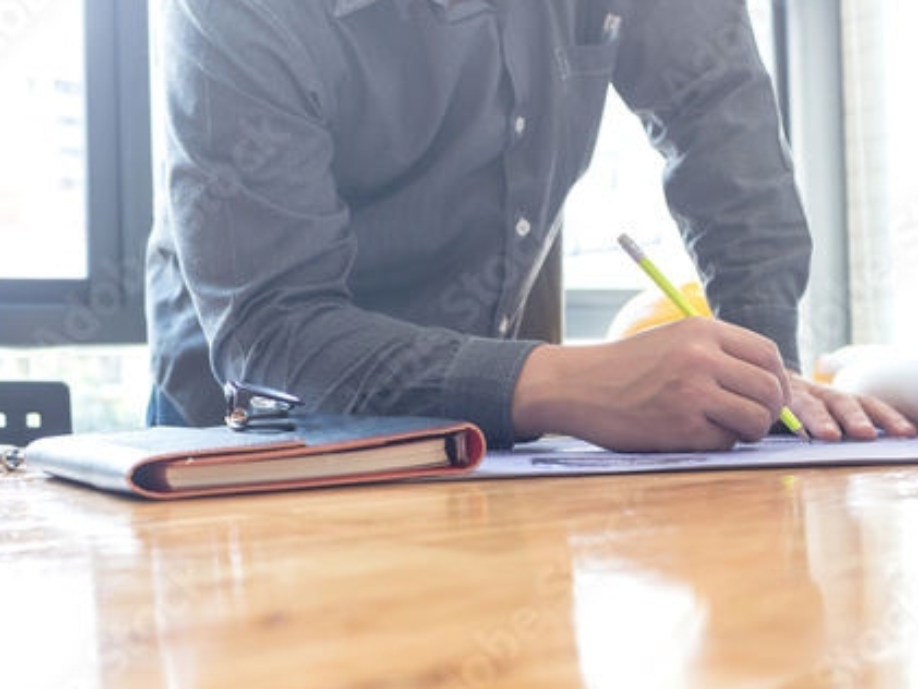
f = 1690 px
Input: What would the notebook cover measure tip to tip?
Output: Roughly 205 mm.
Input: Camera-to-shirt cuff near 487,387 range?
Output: The camera is 872 mm from the shirt cuff near 487,387.
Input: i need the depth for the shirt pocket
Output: I'd say 1183 mm.
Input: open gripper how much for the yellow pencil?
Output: Roughly 6 mm.
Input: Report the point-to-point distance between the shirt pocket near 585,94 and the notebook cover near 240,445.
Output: The distance is about 537 mm.
